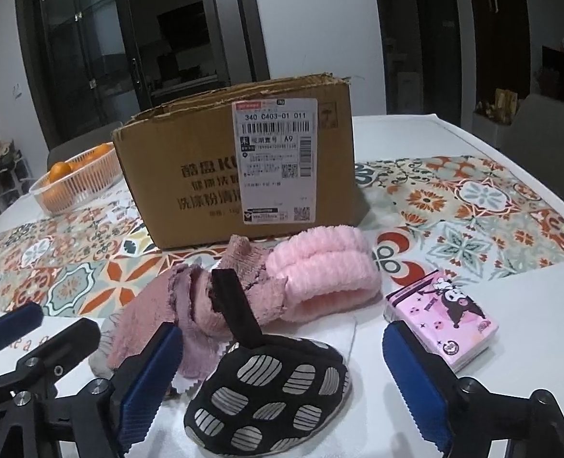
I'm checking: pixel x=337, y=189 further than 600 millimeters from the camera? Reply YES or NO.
NO.
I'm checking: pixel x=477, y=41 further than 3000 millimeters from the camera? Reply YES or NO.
NO.
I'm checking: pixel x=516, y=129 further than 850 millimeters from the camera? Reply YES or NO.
NO.
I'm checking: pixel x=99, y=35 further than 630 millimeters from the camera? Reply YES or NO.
YES.
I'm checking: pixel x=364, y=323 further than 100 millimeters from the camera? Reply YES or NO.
YES.
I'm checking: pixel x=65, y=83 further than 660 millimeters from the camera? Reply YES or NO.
YES.
